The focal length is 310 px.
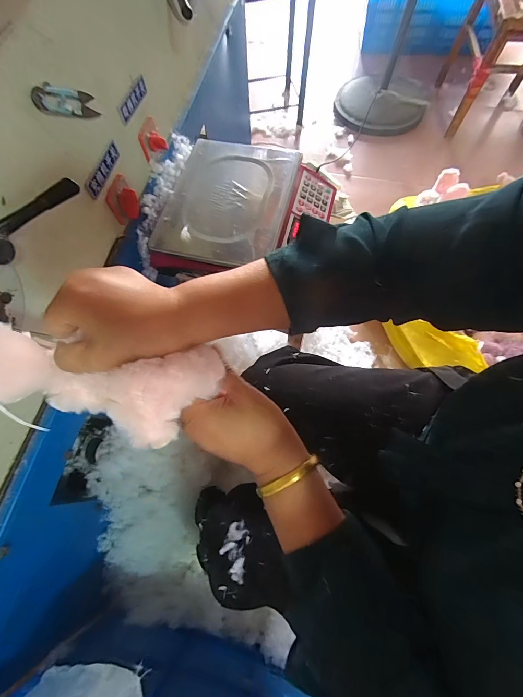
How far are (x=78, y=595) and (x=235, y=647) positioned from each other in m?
0.37

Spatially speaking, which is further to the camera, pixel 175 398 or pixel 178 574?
pixel 178 574

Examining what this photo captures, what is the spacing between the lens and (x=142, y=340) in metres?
0.24

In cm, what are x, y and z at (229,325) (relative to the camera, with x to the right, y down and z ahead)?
(-2.7, -1.9, 26.4)

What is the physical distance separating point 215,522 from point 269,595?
10.8 centimetres

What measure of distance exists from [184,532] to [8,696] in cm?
35.3

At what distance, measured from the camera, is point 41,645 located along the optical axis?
51.4 cm

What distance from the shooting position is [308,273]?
0.869 feet

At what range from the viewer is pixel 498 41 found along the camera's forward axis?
110.1cm

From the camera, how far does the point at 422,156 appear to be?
1.41 metres

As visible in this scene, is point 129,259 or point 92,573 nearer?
point 129,259

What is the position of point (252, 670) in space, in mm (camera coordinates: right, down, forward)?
(-18, 667, 649)

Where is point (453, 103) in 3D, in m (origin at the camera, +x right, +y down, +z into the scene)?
(0.930, -1.191, 1.522)

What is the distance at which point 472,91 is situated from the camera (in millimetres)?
1241

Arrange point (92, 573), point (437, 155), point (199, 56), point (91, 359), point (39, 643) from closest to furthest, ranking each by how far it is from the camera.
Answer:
point (91, 359)
point (39, 643)
point (92, 573)
point (199, 56)
point (437, 155)

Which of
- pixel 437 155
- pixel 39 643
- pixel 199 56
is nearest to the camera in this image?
pixel 39 643

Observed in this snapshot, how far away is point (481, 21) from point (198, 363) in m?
2.27

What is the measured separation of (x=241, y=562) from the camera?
39.2cm

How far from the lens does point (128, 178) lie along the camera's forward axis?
0.54 m

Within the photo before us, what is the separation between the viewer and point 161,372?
242 millimetres

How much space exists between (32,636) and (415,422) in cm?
66.3

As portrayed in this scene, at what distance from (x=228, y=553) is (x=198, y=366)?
284 mm
